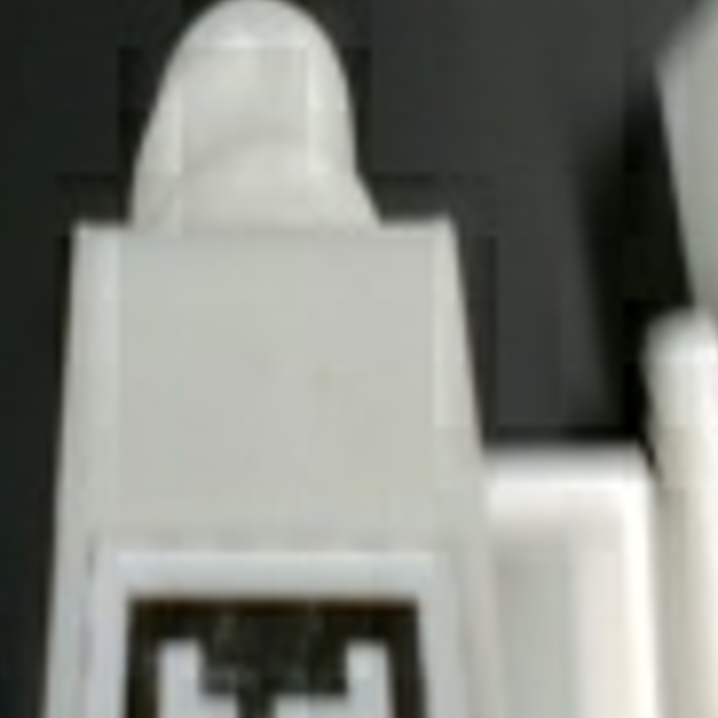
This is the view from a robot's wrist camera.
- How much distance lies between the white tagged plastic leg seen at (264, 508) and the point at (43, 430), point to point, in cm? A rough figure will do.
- around 14 centimeters
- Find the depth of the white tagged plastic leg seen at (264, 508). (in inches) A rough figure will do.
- around 3 inches
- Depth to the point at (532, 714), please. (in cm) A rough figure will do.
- around 23 centimeters
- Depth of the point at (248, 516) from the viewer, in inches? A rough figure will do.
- around 3 inches
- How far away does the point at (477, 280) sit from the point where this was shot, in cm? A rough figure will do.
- around 24 centimeters
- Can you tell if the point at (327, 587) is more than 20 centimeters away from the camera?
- no
